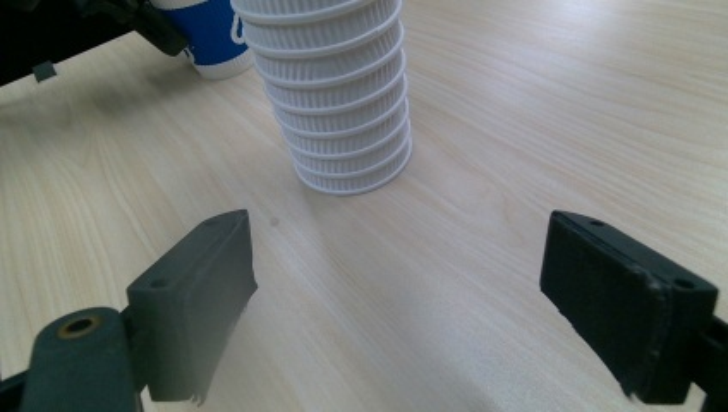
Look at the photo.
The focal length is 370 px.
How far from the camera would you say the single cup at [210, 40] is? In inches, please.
12.5
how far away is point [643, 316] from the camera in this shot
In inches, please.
2.6
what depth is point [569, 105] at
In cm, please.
24.9
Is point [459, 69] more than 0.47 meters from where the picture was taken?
no
